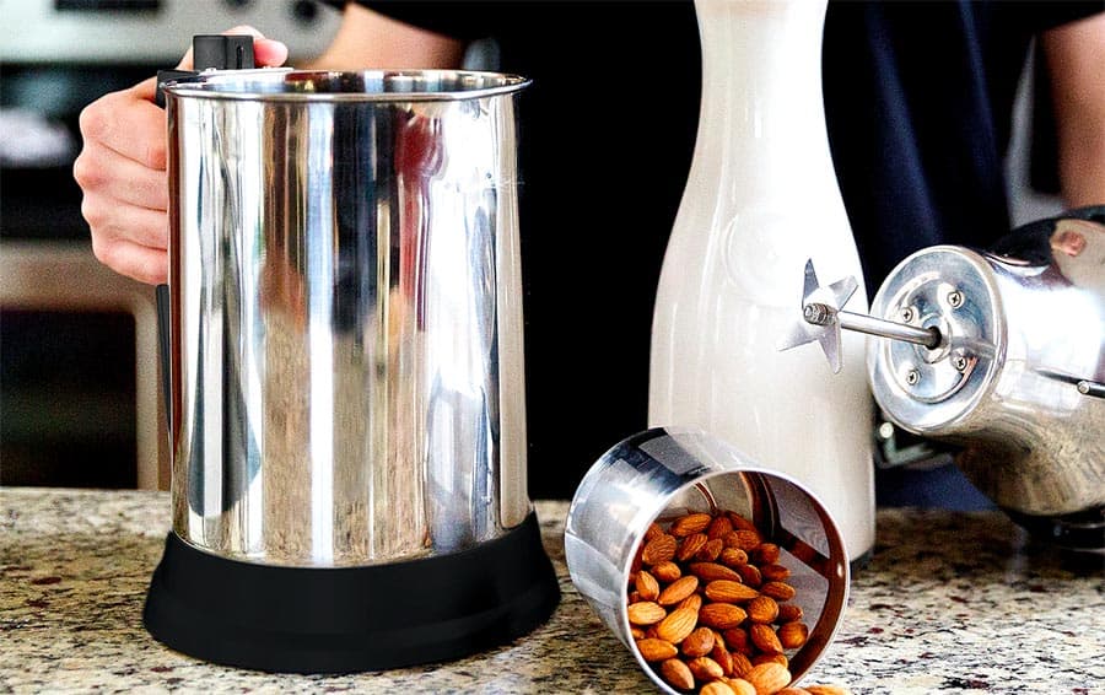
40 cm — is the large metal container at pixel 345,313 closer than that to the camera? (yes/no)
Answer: No.
